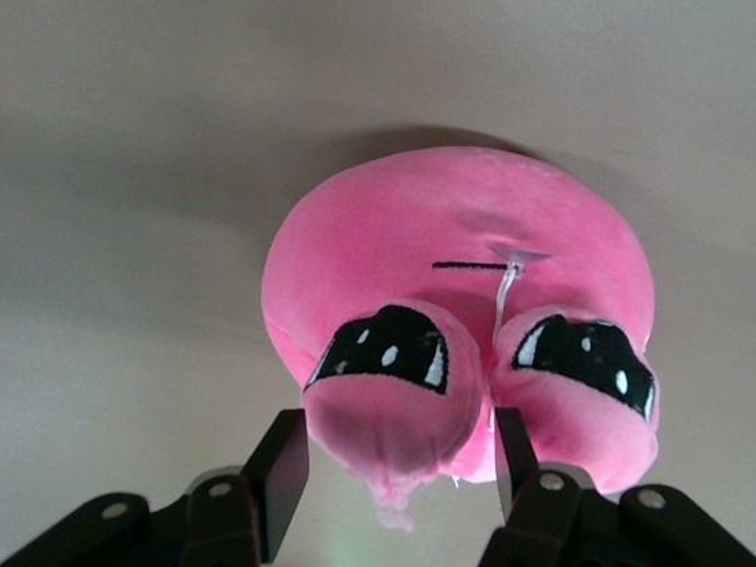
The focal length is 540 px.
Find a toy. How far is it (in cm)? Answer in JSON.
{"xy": [446, 283], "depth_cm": 19.4}
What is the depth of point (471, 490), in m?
0.439
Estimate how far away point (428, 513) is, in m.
0.456
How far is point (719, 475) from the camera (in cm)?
42.6
